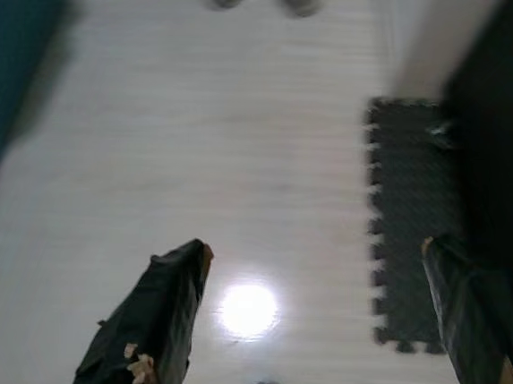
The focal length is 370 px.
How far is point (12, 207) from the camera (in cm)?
79.5
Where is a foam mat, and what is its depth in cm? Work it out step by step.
Position in the image: (410, 223)
Edges: (367, 226), (460, 224)
Span in the image = √((460 − 367)² + (226 − 224)²) = 93 px
Physical span ≈ 18.2 cm
Depth = focal length × physical span / span in the image = 370 × 18.2 / 93 = 72.4 cm
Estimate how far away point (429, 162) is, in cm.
77.7
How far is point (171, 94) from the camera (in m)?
0.905
